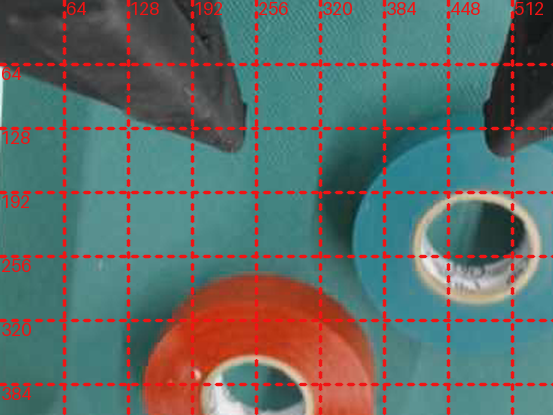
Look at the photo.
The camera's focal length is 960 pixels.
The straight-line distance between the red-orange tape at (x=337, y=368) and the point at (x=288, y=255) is four centimetres.
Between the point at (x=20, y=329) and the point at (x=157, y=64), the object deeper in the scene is the point at (x=20, y=329).
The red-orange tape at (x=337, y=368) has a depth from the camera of thirty centimetres.
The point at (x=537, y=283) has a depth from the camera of twenty-eight centimetres.
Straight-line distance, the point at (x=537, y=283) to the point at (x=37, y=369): seventeen centimetres.
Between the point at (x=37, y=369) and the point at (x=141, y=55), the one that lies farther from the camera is the point at (x=37, y=369).
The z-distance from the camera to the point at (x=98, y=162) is thirty centimetres.
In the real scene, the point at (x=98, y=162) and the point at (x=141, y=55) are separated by twenty centimetres, point to point.
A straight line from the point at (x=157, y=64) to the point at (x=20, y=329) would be twenty-four centimetres long.
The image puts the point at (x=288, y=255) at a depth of thirty-one centimetres.
